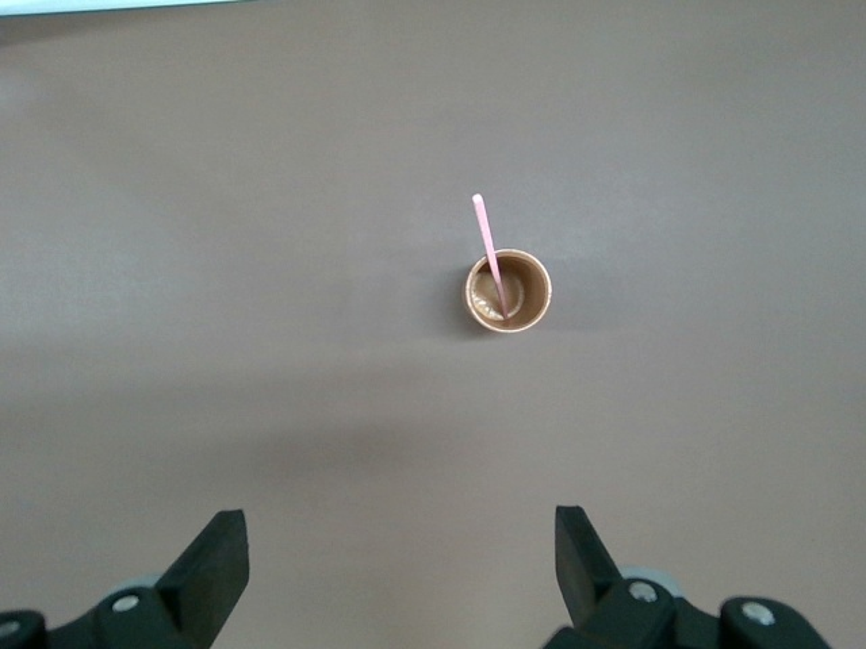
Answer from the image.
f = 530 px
Relative to the gripper, the cup at column 524, row 276 is on the right.
Looking down the gripper's axis, the fingertips are behind the cup at column 524, row 276 by 42.7 centimeters.
In the end effector's frame, the cup at column 524, row 276's up/down displacement from the approach line is 6.6 centimeters up.
